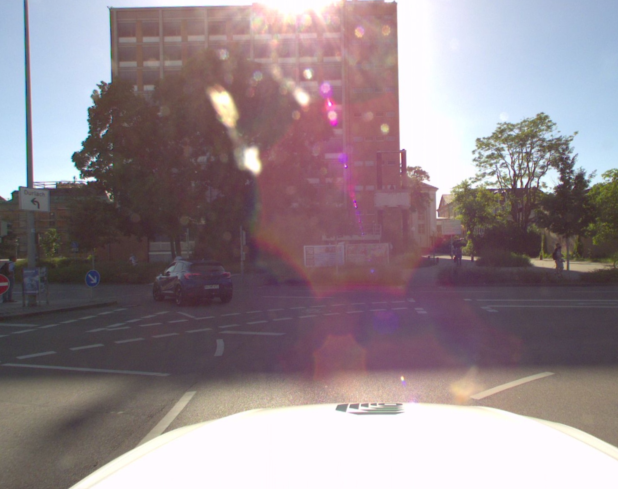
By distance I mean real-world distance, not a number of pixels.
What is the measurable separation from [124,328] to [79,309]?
4982 mm

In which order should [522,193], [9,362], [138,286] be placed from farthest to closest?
[522,193] → [138,286] → [9,362]

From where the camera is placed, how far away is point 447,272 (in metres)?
20.6

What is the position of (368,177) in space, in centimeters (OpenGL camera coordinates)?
(913, 976, -6035)

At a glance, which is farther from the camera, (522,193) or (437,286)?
(522,193)

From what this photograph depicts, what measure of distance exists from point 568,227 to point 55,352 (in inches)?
787

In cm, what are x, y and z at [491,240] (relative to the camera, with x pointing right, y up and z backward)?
(2346, 55, -4970)

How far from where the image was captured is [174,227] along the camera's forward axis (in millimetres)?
34274

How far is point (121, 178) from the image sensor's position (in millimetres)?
33936

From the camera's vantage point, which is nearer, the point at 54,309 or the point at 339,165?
the point at 54,309

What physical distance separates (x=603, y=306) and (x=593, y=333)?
476 cm

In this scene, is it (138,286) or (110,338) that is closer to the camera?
(110,338)

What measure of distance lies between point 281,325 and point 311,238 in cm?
3181

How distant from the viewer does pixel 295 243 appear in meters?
41.6

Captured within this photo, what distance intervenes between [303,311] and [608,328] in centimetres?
749

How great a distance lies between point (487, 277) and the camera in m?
19.8

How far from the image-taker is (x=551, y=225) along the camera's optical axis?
19.3 m

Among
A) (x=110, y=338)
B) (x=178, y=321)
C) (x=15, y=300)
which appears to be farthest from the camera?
(x=15, y=300)

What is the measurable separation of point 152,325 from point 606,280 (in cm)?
1939

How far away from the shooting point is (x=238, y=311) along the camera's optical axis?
1251cm

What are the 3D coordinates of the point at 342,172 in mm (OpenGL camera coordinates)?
(5308, 10628, -61139)

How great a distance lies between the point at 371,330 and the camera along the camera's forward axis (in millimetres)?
8392

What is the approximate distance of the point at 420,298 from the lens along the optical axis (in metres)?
14.6
